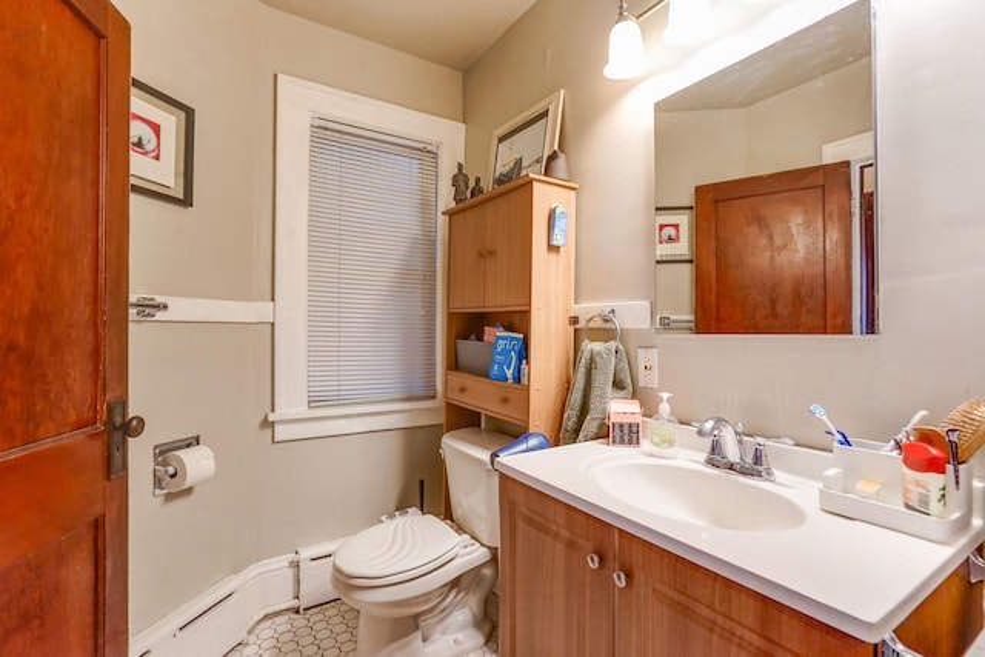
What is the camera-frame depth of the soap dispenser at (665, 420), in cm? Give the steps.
Edge pixels: (664, 391), (661, 456)
True size across the view: about 16.9 cm
Size in pixels = sqrt((664 - 661)^2 + (456 - 391)^2) = 65 px
Focal length: about 440 px
Depth = focal length * true size / size in pixels = 440 * 16.9 / 65 = 114.4 cm
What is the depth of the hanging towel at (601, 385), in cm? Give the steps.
Edge pixels: (613, 339), (588, 441)
True size across the view: about 32.3 cm
Size in pixels = sqrt((613 - 588)^2 + (441 - 339)^2) = 105 px
Depth = focal length * true size / size in pixels = 440 * 32.3 / 105 = 135.4 cm
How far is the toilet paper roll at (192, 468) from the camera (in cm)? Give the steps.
Edge pixels: (162, 481), (216, 466)
True size across the view: about 17.9 cm
Size in pixels = sqrt((216 - 162)^2 + (481 - 466)^2) = 56 px
Depth = focal length * true size / size in pixels = 440 * 17.9 / 56 = 140.6 cm
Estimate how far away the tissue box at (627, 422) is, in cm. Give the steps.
Edge pixels: (625, 398), (625, 446)
True size across the view: about 13.5 cm
Size in pixels = 446 - 398 = 48 px
Depth = focal length * true size / size in pixels = 440 * 13.5 / 48 = 123.8 cm
